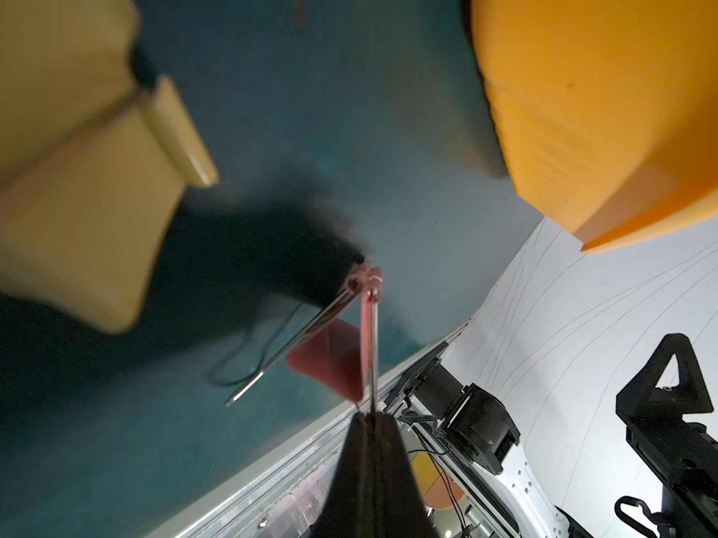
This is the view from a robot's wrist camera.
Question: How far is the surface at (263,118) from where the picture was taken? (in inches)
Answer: About 1.9 inches from the camera.

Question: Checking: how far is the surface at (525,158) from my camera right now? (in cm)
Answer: The depth is 11.6 centimeters.

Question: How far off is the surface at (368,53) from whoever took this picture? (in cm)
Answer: 5.4 centimeters.

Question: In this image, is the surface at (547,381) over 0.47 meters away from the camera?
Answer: yep

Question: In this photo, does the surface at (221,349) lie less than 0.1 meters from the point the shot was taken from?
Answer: yep

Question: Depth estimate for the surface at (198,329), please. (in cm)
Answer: Depth: 7.5 centimeters.

